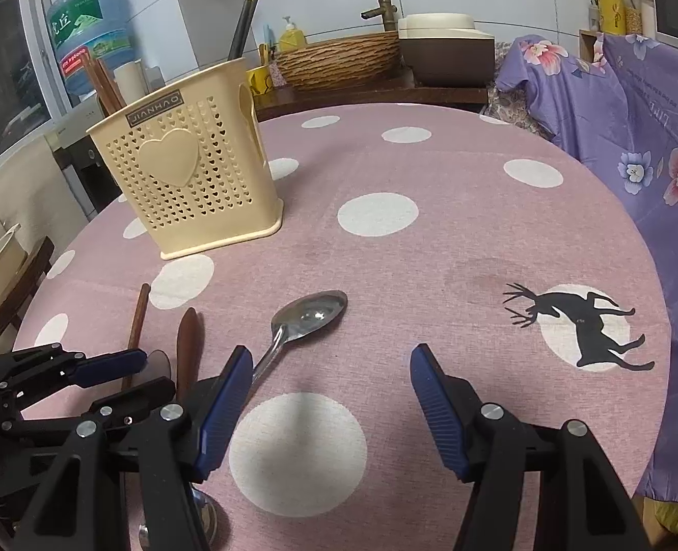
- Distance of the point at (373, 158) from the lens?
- 35.8 centimetres.
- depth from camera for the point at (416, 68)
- 60.6 centimetres.
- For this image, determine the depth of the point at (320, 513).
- 11.2 centimetres.
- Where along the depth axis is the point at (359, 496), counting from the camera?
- 11.6 centimetres.
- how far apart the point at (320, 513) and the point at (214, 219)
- 24.1 centimetres.
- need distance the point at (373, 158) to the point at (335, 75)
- 50.4 centimetres.
